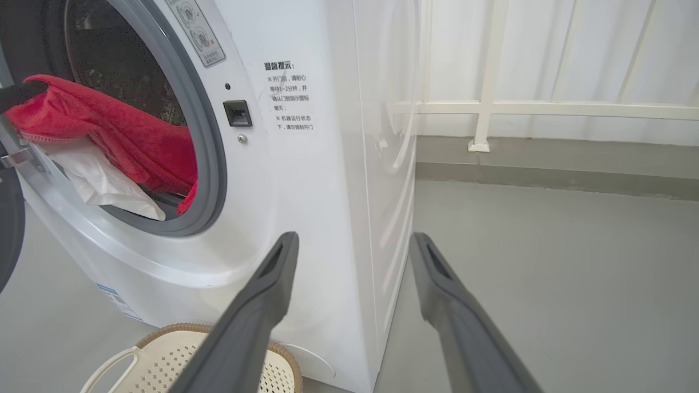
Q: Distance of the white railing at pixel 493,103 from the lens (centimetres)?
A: 103.8 centimetres
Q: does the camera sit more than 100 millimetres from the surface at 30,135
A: yes
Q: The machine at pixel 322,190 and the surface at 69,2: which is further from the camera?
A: the surface at 69,2
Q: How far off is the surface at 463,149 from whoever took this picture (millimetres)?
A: 1144 millimetres
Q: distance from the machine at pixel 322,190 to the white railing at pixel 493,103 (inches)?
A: 40.1 inches
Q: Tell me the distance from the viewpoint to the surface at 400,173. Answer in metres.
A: 0.476 metres
